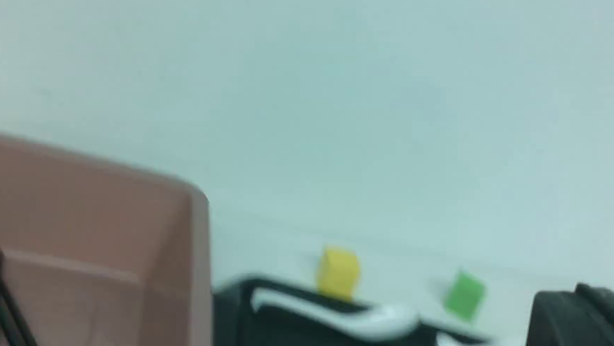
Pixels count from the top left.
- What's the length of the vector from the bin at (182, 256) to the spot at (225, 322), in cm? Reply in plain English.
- The segment joining the bin at (182, 256) and the spot at (225, 322) has a length of 9.7cm.
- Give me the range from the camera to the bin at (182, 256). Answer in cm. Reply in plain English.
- Seen from the camera, the bin at (182, 256) lies at a depth of 48.0cm.
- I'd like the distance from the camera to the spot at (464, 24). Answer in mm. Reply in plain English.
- The camera is separated from the spot at (464, 24) by 662mm.
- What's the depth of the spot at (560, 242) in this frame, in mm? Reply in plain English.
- Relative to the camera, the spot at (560, 242) sits at a depth of 826mm.
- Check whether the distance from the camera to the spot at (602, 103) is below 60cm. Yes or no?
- No
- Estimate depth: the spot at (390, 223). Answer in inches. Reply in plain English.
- The spot at (390, 223) has a depth from the camera of 30.6in.
